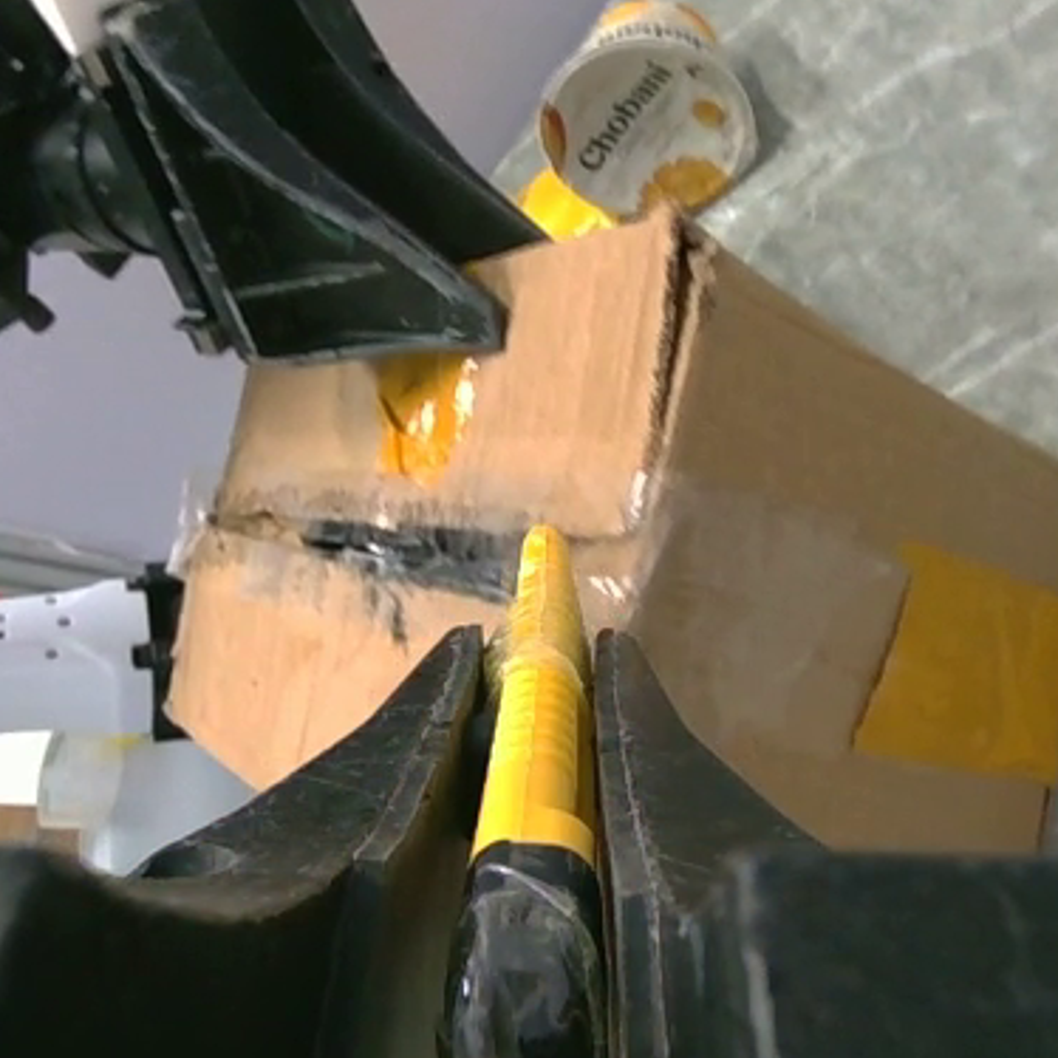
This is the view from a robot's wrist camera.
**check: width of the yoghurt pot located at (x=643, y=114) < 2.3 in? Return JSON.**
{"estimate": false}

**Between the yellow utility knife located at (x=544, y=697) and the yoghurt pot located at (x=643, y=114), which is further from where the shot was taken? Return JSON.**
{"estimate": "yoghurt pot"}

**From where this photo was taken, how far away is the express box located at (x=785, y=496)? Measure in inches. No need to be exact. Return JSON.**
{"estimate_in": 10}

